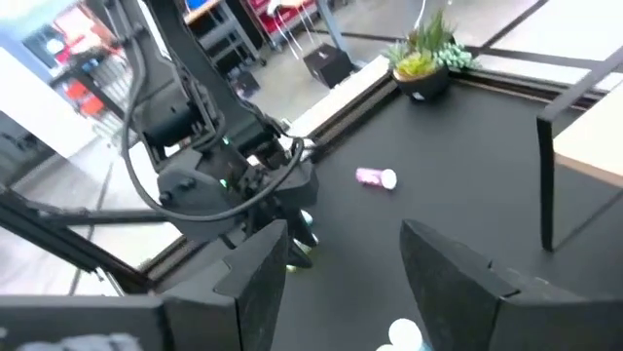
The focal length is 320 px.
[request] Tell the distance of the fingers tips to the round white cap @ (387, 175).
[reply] 38.6 cm
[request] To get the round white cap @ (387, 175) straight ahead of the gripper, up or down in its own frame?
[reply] down
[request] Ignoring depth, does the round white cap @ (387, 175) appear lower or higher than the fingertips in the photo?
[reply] higher
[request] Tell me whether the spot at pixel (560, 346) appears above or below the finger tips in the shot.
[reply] below
